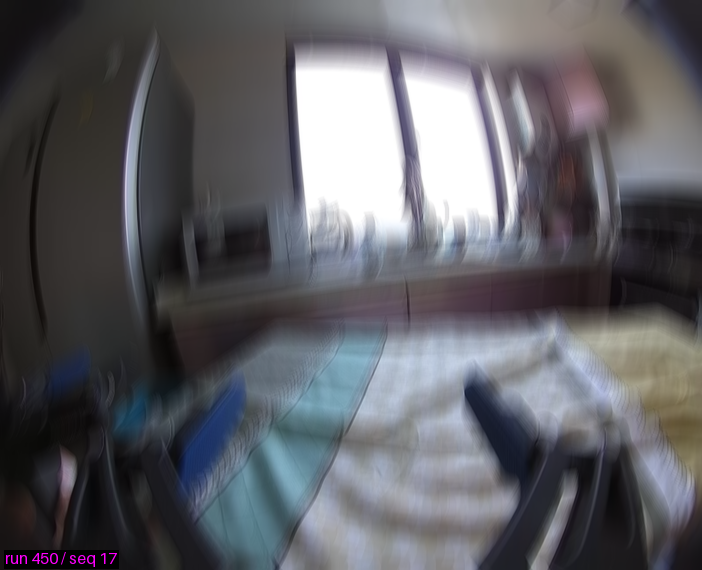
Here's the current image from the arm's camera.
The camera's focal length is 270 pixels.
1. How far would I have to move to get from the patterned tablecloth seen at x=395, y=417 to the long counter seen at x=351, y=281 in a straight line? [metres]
~0.529m
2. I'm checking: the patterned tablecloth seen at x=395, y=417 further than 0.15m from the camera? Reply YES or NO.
YES
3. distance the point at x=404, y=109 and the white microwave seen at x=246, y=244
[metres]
~1.295m
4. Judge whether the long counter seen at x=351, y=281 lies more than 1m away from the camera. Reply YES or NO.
NO
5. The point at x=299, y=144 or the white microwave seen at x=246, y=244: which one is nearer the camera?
the white microwave seen at x=246, y=244
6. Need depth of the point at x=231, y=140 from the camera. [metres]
~1.050m
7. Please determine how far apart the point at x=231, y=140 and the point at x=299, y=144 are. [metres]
~0.376m
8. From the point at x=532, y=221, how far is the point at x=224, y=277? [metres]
~1.828m
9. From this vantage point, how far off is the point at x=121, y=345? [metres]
~0.536m
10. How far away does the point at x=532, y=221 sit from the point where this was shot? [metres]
~1.468m
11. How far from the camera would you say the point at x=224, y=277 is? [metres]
~0.846m
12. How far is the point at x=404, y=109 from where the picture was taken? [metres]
~1.326m
